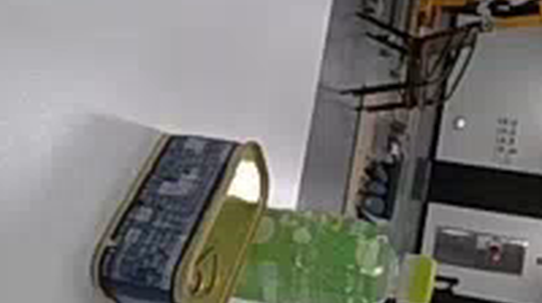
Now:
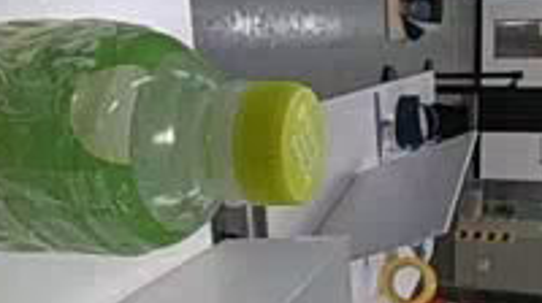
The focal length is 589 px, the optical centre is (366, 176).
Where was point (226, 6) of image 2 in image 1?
hidden
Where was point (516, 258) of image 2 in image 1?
out of view
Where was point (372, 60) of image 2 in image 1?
hidden
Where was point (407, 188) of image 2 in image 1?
out of view
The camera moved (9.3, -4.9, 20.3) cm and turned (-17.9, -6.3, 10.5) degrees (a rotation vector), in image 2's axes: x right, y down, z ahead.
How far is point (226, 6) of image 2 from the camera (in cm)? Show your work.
In image 1: hidden, so can't triangulate
Depth ≈ 254.4 cm
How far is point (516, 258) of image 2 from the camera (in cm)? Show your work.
In image 1: out of view, so can't triangulate
Depth ≈ 808.3 cm
